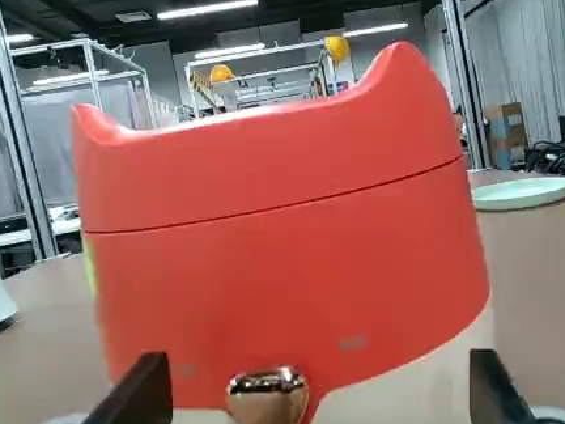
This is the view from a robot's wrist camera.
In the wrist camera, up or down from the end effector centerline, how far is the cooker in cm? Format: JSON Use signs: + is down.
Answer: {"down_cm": -1.3}
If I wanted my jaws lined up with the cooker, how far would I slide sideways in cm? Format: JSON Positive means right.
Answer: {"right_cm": -0.4}
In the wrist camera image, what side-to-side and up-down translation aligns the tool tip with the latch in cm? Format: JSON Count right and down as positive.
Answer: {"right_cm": -1.7, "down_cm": 1.4}
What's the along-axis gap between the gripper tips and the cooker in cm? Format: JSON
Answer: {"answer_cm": 0.6}
